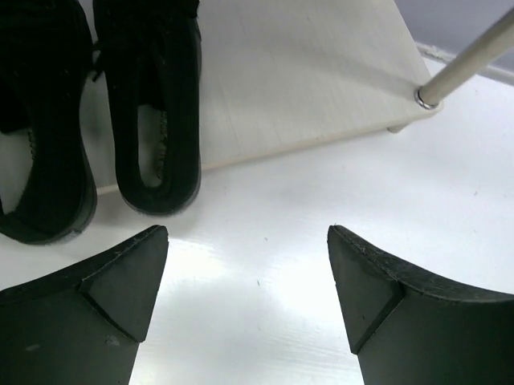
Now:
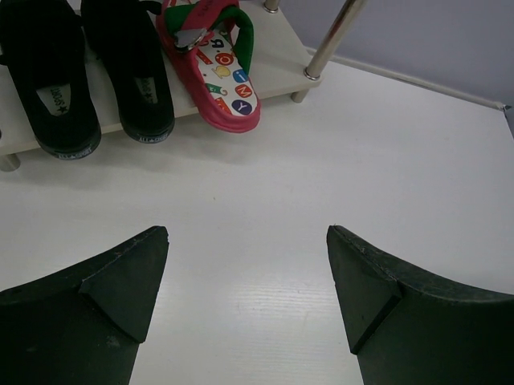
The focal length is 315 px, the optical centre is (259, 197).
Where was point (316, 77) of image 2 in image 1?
[433, 105]
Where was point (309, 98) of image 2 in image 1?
[411, 125]
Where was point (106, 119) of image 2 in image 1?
[105, 177]
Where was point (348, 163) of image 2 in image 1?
[458, 232]
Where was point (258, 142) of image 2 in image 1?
[329, 194]
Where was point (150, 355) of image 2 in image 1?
out of view
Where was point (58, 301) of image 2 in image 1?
on the gripper
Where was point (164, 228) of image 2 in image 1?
on the gripper
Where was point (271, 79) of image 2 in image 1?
[362, 107]
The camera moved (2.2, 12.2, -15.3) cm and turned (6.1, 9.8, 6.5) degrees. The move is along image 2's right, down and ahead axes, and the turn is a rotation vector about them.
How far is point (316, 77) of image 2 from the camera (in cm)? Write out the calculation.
In image 1: (433, 105)
Lens distortion: small
Without the rotation = (433, 105) rotated by (-6.1, -9.8, -6.5) degrees = (356, 131)
Shift in y = 131 - 77 = 54 px
Pixels from centre = 131 - 197 = -66 px
Depth = (focal length * move down - pixels from centre * move ahead) / shift = (315 * 12.2 - (-66) * (-15.3)) / 54 = (3843 - 1009.8) / 54 = 2833.2 / 54 = 52.5 cm
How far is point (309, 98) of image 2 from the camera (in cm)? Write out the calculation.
In image 1: (411, 125)
Lens distortion: small
Without the rotation = (411, 125) rotated by (-6.1, -9.8, -6.5) degrees = (341, 150)
Shift in y = 150 - 98 = 52 px
Pixels from centre = 150 - 197 = -47 px
Depth = (focal length * move down - pixels from centre * move ahead) / shift = (315 * 12.2 - (-47) * (-15.3)) / 52 = (3843 - 719.1) / 52 = 3123.9 / 52 = 60.1 cm
